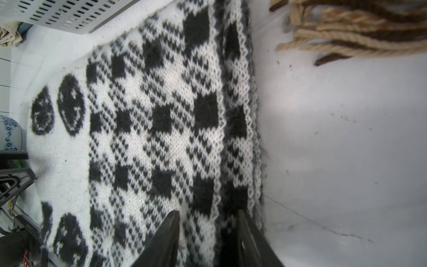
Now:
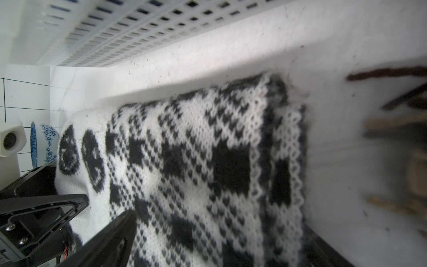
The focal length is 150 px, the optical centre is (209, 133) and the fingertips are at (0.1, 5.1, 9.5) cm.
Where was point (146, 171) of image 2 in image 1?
[129, 79]
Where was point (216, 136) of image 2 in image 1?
[185, 12]
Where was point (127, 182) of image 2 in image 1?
[109, 102]
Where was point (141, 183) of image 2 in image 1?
[124, 93]
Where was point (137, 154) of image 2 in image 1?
[120, 67]
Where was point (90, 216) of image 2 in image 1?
[65, 168]
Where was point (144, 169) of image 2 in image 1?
[126, 78]
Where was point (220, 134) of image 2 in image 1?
[187, 10]
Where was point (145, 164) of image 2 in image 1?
[128, 72]
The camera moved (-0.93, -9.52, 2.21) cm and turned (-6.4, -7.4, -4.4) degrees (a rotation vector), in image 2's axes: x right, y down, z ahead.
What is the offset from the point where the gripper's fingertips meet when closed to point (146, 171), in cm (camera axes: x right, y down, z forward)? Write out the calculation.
Match in image 1: (129, 79)
Lens distortion: small
Corrected for the turn = (129, 79) rotated by (6.4, 7.4, 4.4) degrees = (154, 58)
Disparity in y = 58 − 171 = -113 px
Pixels from centre = 58 − 133 = -75 px
Depth = (focal length × move down − pixels from centre × move ahead) ÷ disparity = (150 × (-9.52) − (-75) × 2.21) ÷ (-113) = (-1428 − (-165.75)) ÷ (-113) = -1262.25 ÷ (-113) = 11.2 cm
Right of the camera = (x − centre x) × depth ÷ focal length = (146 − 209) × 11.2 ÷ 150 = -4.7 cm
Down from the camera = (y − centre y) × depth ÷ focal length = (171 − 133) × 11.2 ÷ 150 = 2.8 cm
Offset = (right, down, depth) − fingertips = (-4.7, 2.8, 11.2) − (0.1, 5.1, 9.5) = (-4.8, -2.3, 1.7) cm
Between the fingers? no
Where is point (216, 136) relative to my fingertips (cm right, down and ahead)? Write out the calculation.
Match in image 1: (185, 12)
Lens distortion: small
Corrected for the turn = (185, 12) rotated by (6.4, 7.4, 4.4) degrees = (214, -18)
Disparity in y = -18 − 136 = -154 px
Pixels from centre = -18 − 133 = -151 px
Depth = (focal length × move down − pixels from centre × move ahead) ÷ disparity = (150 × (-9.52) − (-151) × 2.21) ÷ (-154) = (-1428 − (-333.71)) ÷ (-154) = -1094.29 ÷ (-154) = 7.1 cm
Right of the camera = (x − centre x) × depth ÷ focal length = (216 − 209) × 7.1 ÷ 150 = 0.3 cm
Down from the camera = (y − centre y) × depth ÷ focal length = (136 − 133) × 7.1 ÷ 150 = 0.1 cm
Offset = (right, down, depth) − fingertips = (0.3, 0.1, 7.1) − (0.1, 5.1, 9.5) = (0.2, -5.0, -2.4) cm
Between the fingers? no
